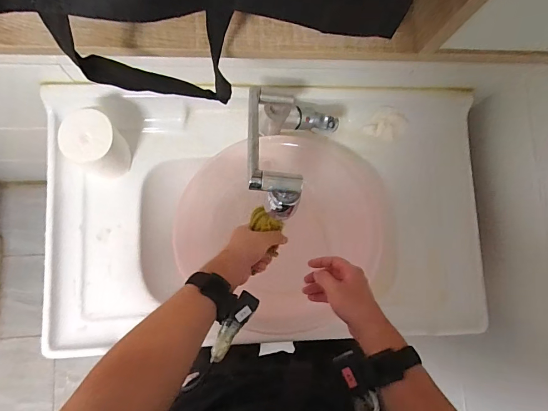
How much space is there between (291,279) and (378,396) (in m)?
0.32

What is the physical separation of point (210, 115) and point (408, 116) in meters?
0.40

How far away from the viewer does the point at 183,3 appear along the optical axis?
269 mm

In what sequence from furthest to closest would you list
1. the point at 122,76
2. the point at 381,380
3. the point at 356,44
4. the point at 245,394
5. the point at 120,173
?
the point at 120,173
the point at 245,394
the point at 381,380
the point at 356,44
the point at 122,76

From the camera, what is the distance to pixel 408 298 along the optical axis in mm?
764

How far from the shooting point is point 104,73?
11.98 inches

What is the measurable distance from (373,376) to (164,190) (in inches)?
19.79

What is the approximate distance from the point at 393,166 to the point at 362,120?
0.12 m

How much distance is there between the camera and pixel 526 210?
2.310 ft

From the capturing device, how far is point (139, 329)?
0.43m

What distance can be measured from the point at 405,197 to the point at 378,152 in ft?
0.36

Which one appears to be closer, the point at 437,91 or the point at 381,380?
the point at 381,380

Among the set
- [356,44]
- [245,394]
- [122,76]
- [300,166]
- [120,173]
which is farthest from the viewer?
[300,166]

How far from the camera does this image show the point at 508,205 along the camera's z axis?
2.440 ft

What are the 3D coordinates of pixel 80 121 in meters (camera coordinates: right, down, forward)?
(-0.297, -0.129, 0.562)

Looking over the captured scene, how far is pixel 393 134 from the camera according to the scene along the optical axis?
30.07 inches

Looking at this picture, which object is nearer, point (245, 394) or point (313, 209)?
point (245, 394)

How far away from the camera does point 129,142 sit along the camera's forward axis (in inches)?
27.35

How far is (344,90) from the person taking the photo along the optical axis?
71.5 centimetres

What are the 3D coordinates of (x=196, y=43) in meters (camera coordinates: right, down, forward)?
(-0.074, -0.155, 0.353)

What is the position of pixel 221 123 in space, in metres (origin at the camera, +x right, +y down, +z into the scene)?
(-0.106, -0.164, 0.736)

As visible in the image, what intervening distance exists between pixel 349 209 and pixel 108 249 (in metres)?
0.45

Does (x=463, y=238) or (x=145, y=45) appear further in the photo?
(x=463, y=238)
